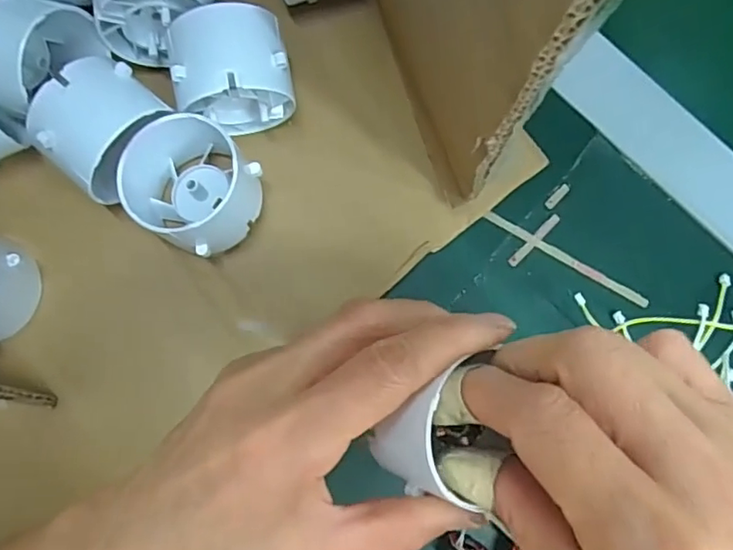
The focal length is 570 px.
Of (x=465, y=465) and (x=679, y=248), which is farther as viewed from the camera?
(x=679, y=248)

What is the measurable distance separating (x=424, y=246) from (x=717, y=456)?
0.510 ft

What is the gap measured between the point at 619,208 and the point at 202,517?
23.5cm

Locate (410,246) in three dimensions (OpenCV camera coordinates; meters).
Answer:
(0.020, -0.013, 0.267)

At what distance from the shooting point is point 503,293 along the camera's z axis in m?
0.276

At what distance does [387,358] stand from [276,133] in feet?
0.484

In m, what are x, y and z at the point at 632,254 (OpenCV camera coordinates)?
(0.130, -0.010, 0.284)

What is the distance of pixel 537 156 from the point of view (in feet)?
0.903

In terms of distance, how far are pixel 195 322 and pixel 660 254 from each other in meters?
0.224

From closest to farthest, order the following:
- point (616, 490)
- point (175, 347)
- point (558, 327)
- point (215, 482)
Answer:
point (616, 490) < point (215, 482) < point (175, 347) < point (558, 327)

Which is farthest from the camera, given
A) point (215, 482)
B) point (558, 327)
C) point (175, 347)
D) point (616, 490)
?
point (558, 327)

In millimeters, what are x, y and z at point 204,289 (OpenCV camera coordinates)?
(-74, 7, 258)

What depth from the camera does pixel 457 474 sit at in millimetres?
165

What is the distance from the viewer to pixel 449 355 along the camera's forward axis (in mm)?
163

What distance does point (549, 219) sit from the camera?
281 millimetres

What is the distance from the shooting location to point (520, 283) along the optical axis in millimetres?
278

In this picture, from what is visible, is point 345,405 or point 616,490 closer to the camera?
point 616,490

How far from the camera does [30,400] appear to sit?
21.9cm

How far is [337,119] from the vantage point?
0.879ft

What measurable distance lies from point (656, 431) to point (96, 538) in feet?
0.534

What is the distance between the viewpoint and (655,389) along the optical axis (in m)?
0.142

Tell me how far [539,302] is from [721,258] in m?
0.092

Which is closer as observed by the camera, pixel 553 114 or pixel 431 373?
pixel 431 373
